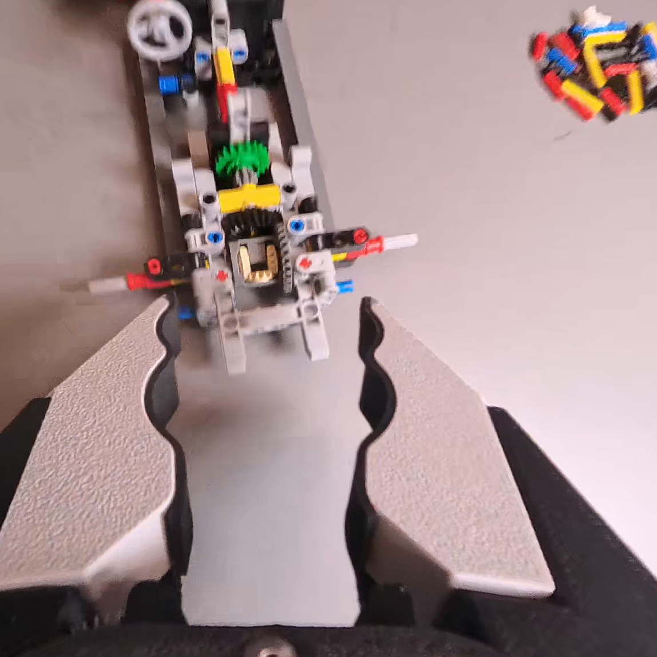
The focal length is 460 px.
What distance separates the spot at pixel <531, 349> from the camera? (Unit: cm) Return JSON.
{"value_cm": 22.1}
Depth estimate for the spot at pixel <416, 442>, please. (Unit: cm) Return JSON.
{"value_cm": 8.5}
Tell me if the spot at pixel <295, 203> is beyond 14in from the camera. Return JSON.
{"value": false}
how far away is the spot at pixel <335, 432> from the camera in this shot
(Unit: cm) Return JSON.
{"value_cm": 19.2}
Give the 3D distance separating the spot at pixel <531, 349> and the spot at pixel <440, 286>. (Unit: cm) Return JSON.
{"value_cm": 5.0}
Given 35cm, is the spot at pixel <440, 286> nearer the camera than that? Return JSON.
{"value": true}
